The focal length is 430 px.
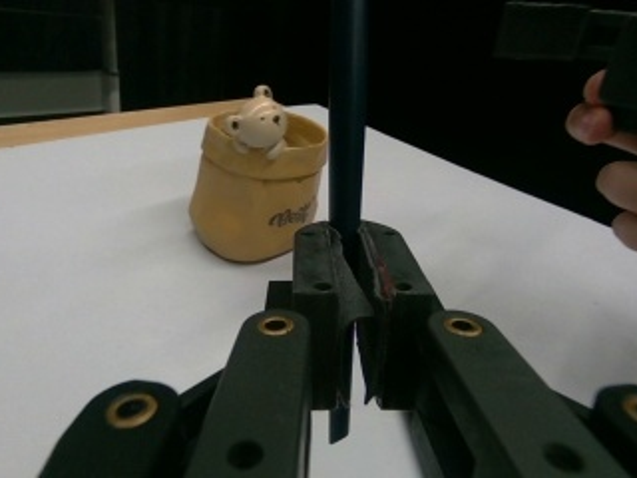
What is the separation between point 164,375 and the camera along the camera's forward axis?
0.20 metres

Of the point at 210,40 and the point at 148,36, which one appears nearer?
the point at 148,36

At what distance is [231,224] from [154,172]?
0.14 m

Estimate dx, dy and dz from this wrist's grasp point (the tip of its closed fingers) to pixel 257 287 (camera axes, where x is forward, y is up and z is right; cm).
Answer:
(14.6, -2.2, -4.2)

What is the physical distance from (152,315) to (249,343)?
0.17 m

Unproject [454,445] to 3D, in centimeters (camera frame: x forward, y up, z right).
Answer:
(6.7, -3.2, 2.1)

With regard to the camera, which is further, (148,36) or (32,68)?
(148,36)

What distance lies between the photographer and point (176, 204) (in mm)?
321

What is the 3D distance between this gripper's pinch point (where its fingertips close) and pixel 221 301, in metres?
0.14

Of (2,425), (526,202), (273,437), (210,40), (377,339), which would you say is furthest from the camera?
(210,40)

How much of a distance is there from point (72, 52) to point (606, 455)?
6.037 feet

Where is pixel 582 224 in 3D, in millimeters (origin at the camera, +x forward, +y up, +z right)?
(446, 15, 266)

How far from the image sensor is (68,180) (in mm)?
319

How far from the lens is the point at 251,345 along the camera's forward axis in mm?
67

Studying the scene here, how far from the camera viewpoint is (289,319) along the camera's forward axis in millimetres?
74

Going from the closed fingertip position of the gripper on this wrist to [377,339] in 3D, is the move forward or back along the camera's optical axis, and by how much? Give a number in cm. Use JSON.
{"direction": "back", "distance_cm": 3.1}

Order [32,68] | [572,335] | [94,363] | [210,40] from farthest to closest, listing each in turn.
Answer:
[210,40] → [32,68] → [572,335] → [94,363]

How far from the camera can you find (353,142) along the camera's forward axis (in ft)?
0.31

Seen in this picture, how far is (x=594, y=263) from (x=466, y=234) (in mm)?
112

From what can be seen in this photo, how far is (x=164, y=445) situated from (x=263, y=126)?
189 millimetres

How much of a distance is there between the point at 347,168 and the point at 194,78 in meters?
2.22

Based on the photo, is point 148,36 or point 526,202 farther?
point 148,36

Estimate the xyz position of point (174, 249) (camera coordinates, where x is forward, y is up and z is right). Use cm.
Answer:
(27.4, -0.7, -9.3)

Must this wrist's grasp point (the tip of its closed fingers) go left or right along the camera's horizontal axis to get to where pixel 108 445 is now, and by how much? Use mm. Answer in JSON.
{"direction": "left", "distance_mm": 30}

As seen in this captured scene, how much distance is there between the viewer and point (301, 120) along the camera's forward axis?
0.962 feet

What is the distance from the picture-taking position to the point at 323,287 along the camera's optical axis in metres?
0.08

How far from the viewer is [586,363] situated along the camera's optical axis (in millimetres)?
265
